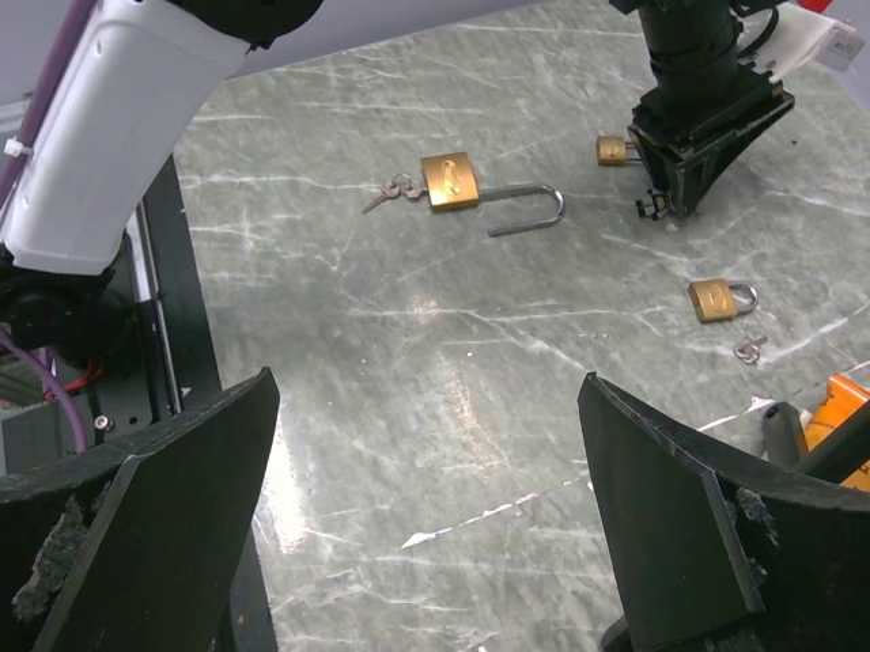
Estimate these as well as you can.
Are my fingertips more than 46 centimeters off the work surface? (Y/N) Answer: N
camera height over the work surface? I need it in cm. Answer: Roughly 43.1 centimeters
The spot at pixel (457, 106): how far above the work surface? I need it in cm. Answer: Roughly 0.0 centimeters
